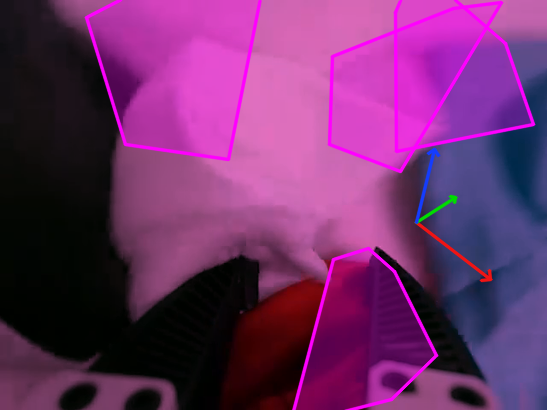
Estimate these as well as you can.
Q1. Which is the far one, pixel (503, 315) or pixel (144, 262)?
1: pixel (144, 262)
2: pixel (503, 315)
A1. 2

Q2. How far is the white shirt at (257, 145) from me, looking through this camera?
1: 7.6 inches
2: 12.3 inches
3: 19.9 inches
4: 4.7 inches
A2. 4

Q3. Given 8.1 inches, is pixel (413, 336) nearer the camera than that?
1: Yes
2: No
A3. 1

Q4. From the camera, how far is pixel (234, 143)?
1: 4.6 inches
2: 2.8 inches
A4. 1

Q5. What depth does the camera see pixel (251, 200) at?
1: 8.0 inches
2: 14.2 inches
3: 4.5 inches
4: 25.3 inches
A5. 3

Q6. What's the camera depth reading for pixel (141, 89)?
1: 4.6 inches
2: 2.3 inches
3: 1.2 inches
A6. 1

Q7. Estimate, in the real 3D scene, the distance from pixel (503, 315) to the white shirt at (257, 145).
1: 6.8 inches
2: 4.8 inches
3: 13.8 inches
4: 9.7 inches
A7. 2

